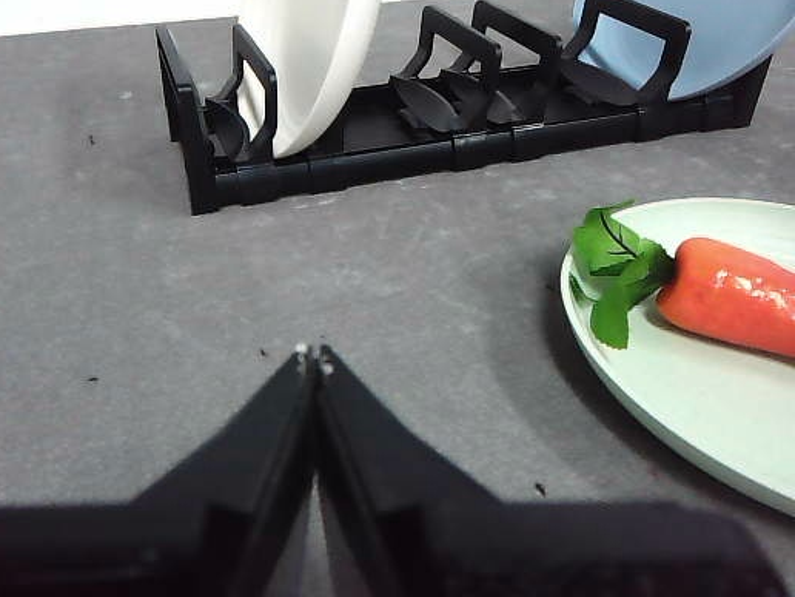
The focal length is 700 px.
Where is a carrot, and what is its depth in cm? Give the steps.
Pixel: (727, 295)
Endpoints: (722, 340), (747, 251)
Size in the image = sqrt((747 - 722)^2 + (340 - 251)^2) = 92 px
Physical size: about 4.0 cm
Distance from the camera = focal length * physical size / size in the image = 700 * 4.0 / 92 = 30.4 cm
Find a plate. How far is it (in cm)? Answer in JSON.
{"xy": [718, 400], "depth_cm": 28.2}
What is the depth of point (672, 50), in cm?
46.7
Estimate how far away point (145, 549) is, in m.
0.053
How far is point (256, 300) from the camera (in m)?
0.344
